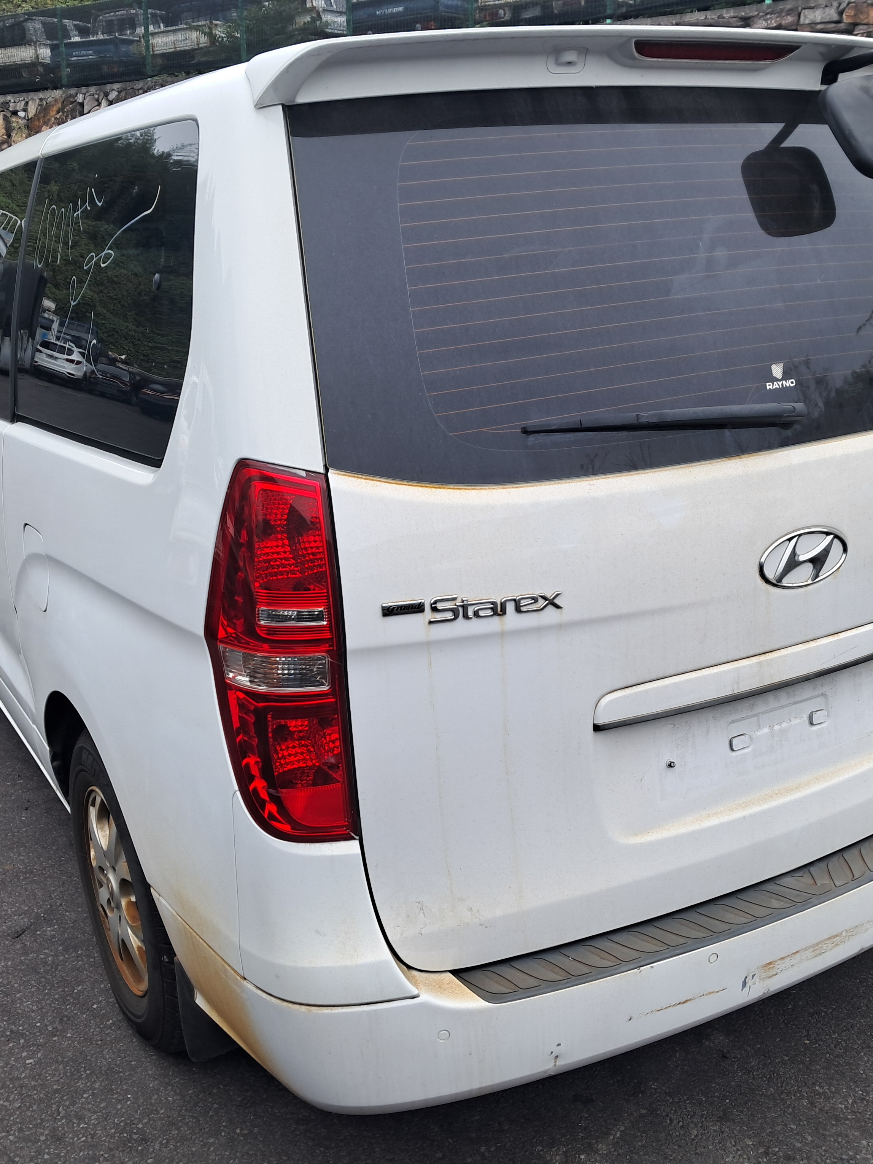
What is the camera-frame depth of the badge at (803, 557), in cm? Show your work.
Edge pixels: (759, 570), (845, 546)
True size across the view: about 14.0 cm
Size in the image = sqrt((845 - 759)^2 + (570 - 546)^2) = 89 px
Focal length: about 1210 px
Depth = focal length * true size / size in the image = 1210 * 14.0 / 89 = 190.3 cm
